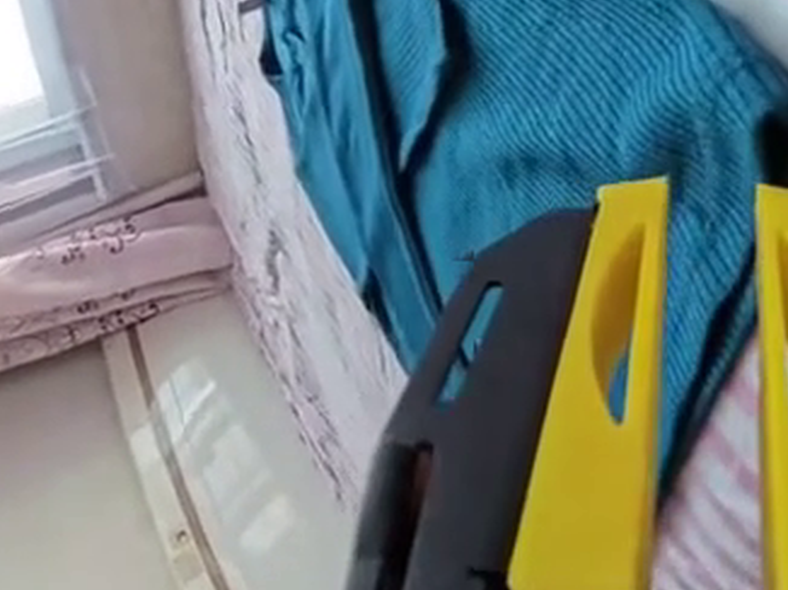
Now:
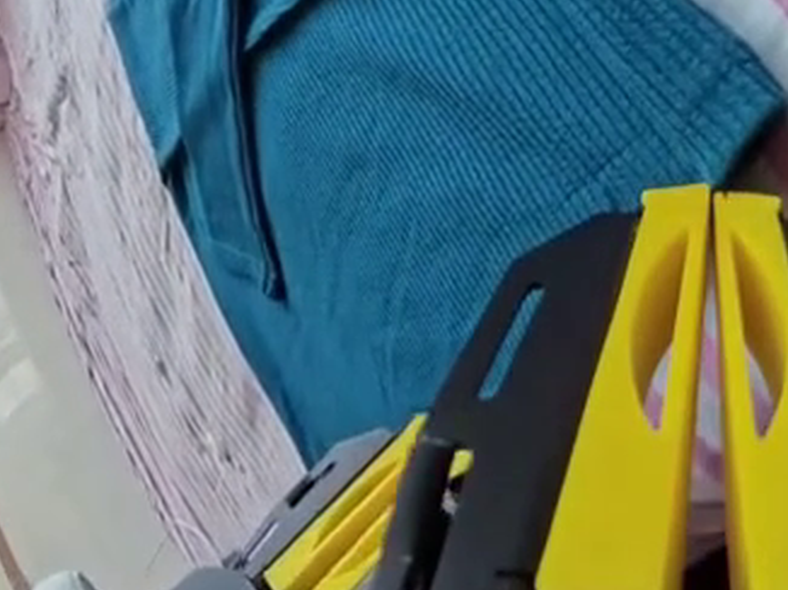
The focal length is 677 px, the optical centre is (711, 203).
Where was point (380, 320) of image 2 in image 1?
hidden
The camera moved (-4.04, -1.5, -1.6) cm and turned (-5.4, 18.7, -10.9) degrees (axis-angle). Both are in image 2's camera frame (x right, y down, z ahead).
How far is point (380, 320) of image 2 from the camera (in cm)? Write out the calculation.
In image 1: hidden, so can't triangulate
Depth: about 35.1 cm
